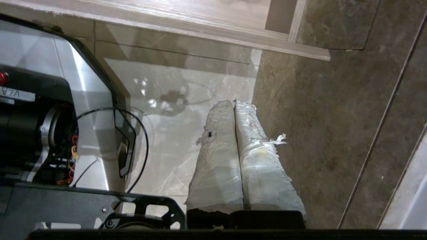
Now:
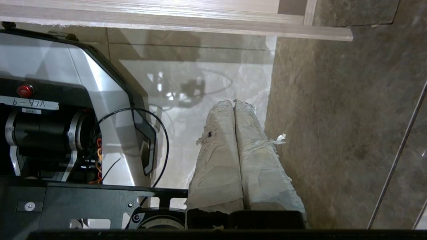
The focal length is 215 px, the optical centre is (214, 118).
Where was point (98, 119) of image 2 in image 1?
[77, 115]
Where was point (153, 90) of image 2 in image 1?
[136, 92]
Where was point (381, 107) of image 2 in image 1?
[351, 123]
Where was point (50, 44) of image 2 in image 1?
[34, 33]
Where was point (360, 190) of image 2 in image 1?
[329, 200]
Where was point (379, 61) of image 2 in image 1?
[351, 82]
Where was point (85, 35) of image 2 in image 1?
[71, 30]
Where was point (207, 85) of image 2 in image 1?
[191, 92]
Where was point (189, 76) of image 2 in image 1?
[174, 81]
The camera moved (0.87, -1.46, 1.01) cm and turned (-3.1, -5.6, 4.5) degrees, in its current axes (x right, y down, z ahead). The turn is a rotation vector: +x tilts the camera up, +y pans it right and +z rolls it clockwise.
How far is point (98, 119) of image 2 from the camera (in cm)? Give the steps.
In image 1: (77, 115)
Lens distortion: small
With the camera's turn undone = (77, 115) rotated by (3.1, 5.6, -4.5) degrees = (105, 113)
Parallax in x = 105 - 98 = 7 px, too small to triangulate
Depth by eye ≈ 52.9 cm
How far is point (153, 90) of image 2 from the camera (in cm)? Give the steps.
In image 1: (136, 92)
Lens distortion: small
With the camera's turn undone = (136, 92) rotated by (3.1, 5.6, -4.5) degrees = (156, 86)
Parallax in y = 86 - 90 = -4 px, too small to triangulate
Depth by eye ≈ 74.6 cm
